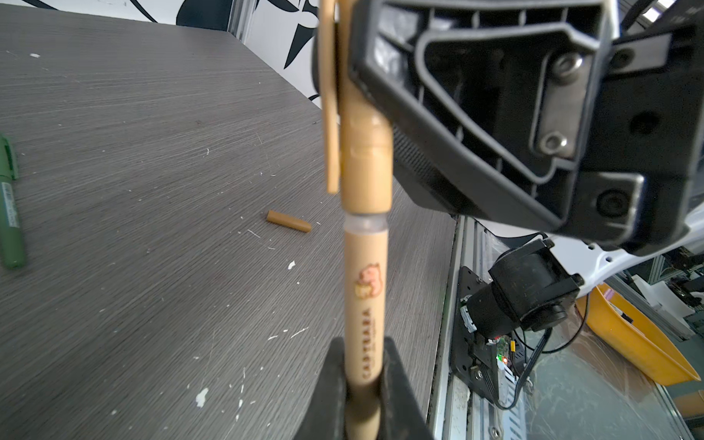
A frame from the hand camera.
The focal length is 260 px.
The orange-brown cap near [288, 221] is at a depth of 34 centimeters.
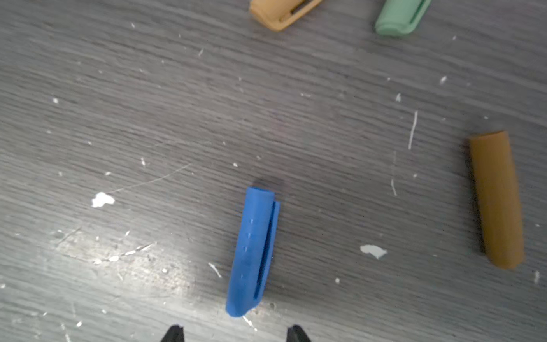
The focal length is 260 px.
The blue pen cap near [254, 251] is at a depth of 12 centimeters.
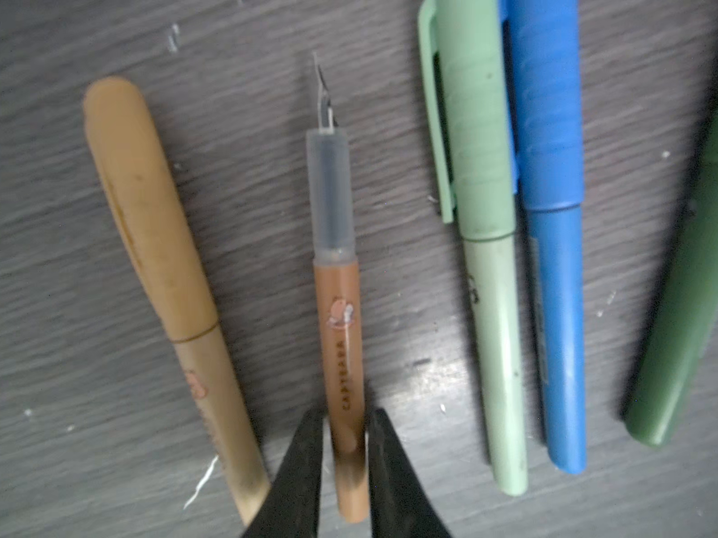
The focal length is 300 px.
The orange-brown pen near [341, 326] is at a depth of 8 centimeters.
